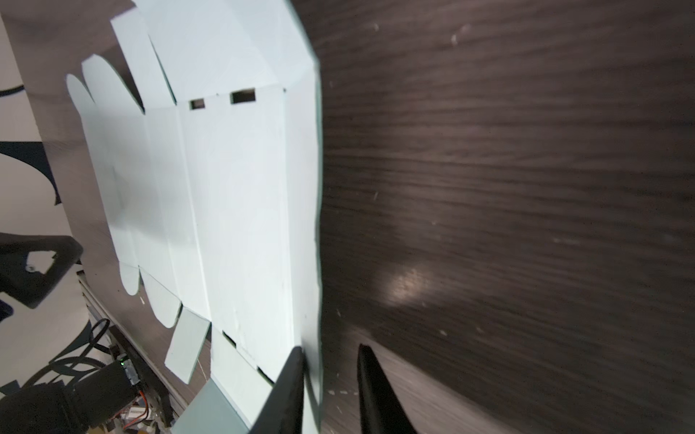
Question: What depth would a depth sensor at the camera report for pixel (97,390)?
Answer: It's about 326 millimeters away.

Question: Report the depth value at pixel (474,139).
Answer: It's roughly 67 millimeters from the lens.

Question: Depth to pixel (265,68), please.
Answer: About 86 millimeters.

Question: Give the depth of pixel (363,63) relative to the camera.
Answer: Roughly 79 millimeters from the viewpoint.

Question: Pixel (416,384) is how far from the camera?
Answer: Its depth is about 97 millimeters.

